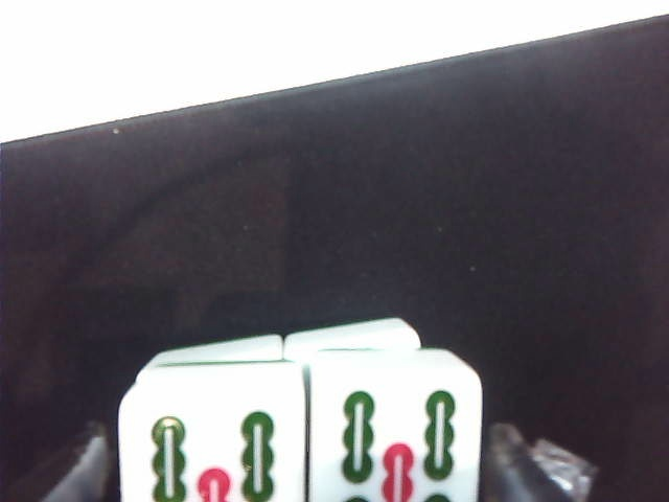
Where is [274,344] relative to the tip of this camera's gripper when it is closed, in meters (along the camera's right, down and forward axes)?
(-0.008, -0.015, 0.023)

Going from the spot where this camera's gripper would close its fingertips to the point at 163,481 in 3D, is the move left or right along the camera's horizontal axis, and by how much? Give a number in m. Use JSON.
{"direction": "left", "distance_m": 0.023}

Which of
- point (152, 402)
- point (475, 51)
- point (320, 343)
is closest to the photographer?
point (152, 402)

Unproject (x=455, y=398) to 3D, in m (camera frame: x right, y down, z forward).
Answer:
(0.021, 0.028, 0.091)

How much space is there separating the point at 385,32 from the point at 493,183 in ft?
0.169

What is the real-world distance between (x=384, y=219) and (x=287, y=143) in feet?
0.109

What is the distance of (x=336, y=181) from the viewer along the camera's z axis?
13.0 centimetres

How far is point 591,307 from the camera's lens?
14.0 cm

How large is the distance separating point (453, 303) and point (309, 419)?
2.37 inches

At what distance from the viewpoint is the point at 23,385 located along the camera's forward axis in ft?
0.406

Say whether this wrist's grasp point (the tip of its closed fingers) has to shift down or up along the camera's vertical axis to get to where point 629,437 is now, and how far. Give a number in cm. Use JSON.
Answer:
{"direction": "down", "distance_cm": 1.8}

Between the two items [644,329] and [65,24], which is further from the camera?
[644,329]

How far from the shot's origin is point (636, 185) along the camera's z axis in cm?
14.0

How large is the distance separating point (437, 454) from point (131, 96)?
11.3cm

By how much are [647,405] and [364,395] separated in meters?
0.106

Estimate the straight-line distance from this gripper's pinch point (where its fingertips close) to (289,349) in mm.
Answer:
23

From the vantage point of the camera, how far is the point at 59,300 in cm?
12.4

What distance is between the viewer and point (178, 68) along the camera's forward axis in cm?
12.6

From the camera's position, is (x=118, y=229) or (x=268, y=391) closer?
(x=268, y=391)

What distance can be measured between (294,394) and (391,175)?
6.8cm

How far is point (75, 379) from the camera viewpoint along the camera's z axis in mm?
125

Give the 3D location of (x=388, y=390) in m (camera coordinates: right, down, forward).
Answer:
(0.008, 0.026, 0.090)

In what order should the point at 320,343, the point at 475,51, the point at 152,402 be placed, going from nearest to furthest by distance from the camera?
the point at 152,402, the point at 320,343, the point at 475,51

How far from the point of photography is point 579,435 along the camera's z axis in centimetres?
14.2

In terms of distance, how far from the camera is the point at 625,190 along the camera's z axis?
140 millimetres

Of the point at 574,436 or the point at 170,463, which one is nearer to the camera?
the point at 170,463

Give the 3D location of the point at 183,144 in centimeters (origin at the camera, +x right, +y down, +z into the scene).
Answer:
(-4.2, -2.8, 12.5)
